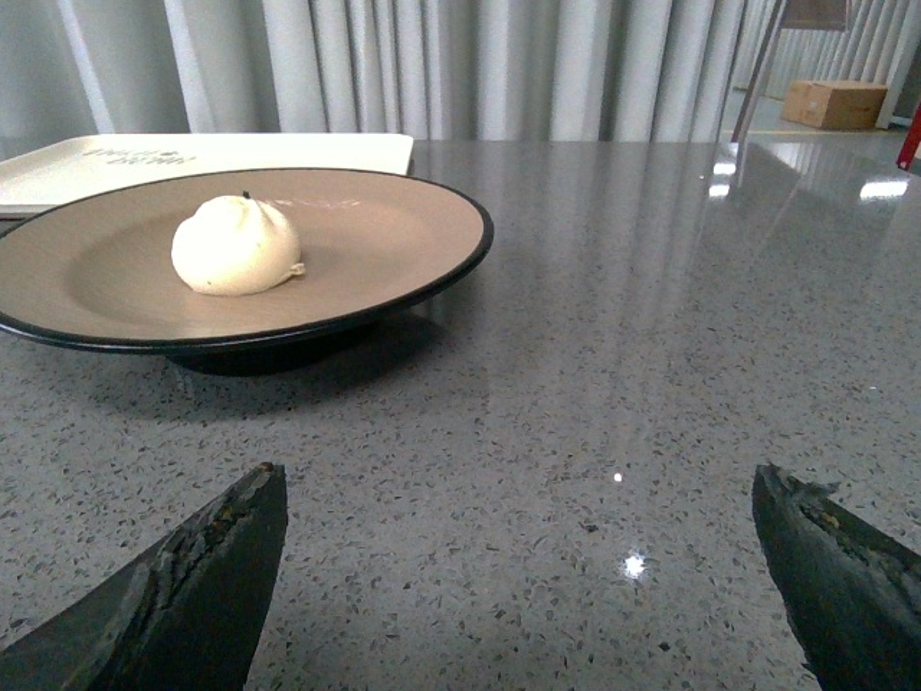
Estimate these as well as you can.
Please report the left/right offset of the plate @ 405,232 from the gripper. Answer in centimetres. Reply in plain English.
3.9 centimetres to the left, approximately.

How much farther forward along the approach axis is the plate @ 405,232 than the fingertips, in centimetres? Reply in plain English.
Approx. 23.0 centimetres.

Which way should I jog the tool to line it up with the bun @ 238,245, left or right? Reply in plain English.
Going by the photo, left.

What is the projected distance from the fingertips to the bun @ 238,245 along the approach direction, in centimetres? Reply in plain English.
About 16.2 centimetres.

